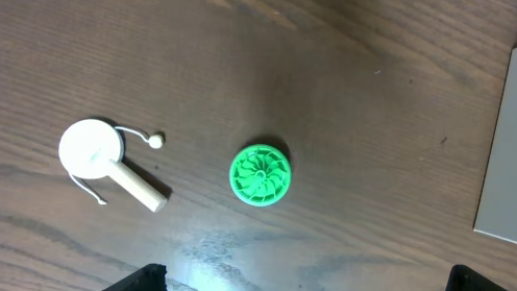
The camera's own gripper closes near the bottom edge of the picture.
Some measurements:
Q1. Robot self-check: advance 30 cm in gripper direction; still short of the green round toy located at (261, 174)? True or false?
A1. false

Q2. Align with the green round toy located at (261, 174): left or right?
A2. Left for the green round toy located at (261, 174).

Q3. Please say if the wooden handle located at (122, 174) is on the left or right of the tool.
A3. I'm going with left.

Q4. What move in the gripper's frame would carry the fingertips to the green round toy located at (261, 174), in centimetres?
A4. You'd move 3.3 cm left, 6.2 cm down and 18.1 cm forward.

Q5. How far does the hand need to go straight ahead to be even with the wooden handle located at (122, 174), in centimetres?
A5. 17.9 cm in the pointing direction.

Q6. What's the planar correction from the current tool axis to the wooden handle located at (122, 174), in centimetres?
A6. The sideways and vertical offset from the gripper's axis to the wooden handle located at (122, 174) is 15.0 cm left and 6.1 cm down.

